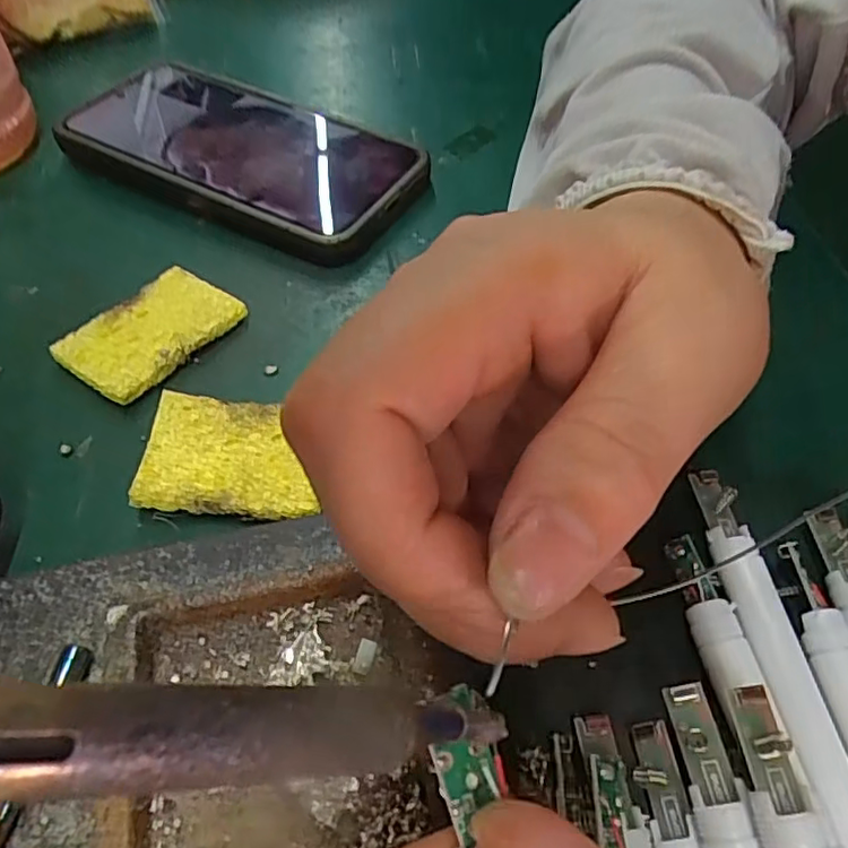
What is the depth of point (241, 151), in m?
0.279
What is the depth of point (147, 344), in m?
0.225
